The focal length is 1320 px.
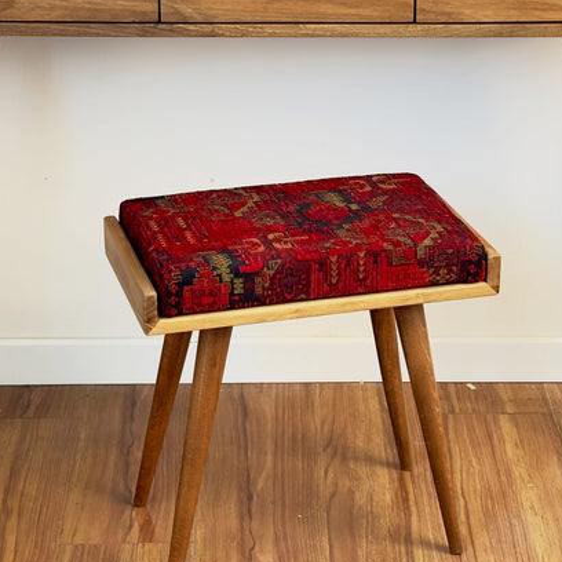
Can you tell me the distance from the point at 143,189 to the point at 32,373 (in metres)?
0.43

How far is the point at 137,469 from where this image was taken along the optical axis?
2.28m

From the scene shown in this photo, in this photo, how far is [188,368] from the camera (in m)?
2.58

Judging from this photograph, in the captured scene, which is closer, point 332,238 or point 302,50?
point 332,238

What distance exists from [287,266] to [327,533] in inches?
21.1

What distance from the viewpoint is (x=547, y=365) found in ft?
8.34

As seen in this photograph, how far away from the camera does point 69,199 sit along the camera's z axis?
7.91 ft

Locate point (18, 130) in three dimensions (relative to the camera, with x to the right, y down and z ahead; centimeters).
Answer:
(-47, -27, 235)

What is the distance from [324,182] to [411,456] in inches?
20.8

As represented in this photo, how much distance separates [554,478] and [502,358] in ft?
1.13

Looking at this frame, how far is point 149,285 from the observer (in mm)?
1781

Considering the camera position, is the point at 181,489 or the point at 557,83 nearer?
the point at 181,489

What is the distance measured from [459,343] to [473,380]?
0.08 metres

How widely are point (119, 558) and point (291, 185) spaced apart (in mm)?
629

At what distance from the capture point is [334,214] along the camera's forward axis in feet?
6.31

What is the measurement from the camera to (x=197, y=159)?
2377mm

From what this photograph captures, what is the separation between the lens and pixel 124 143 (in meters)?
2.37

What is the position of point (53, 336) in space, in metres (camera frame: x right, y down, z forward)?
(-0.43, 0.10, 2.53)

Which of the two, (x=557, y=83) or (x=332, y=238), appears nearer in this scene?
(x=332, y=238)

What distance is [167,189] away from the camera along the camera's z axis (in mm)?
2402

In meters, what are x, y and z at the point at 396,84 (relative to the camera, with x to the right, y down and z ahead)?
(0.20, -0.35, 2.33)
